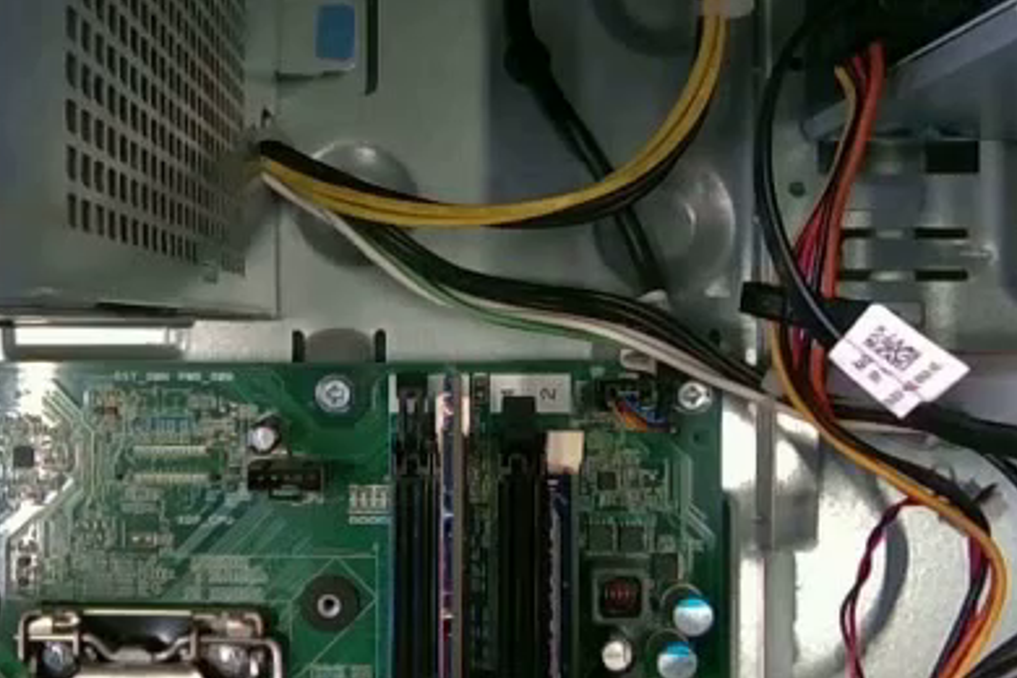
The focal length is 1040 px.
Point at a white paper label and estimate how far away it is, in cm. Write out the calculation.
Position in the image: (893, 361)
Edge pixels: (854, 329), (937, 395)
Size in the image = √((937 - 854)² + (395 - 329)²) = 106 px
Real size ≈ 1.3 cm
Depth = focal length × real size / size in the image = 1040 × 1.3 / 106 = 12.8 cm
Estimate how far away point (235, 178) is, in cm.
17.4
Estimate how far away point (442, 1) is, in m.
0.222
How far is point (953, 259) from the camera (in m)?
0.214
